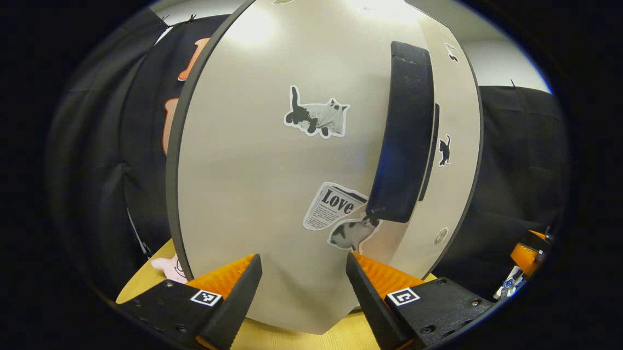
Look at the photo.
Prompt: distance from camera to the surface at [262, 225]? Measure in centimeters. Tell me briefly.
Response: 14.4 cm from the camera.

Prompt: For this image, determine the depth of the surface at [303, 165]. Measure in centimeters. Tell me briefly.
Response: It's 13.8 cm away.

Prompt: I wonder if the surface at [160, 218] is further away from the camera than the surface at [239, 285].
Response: yep

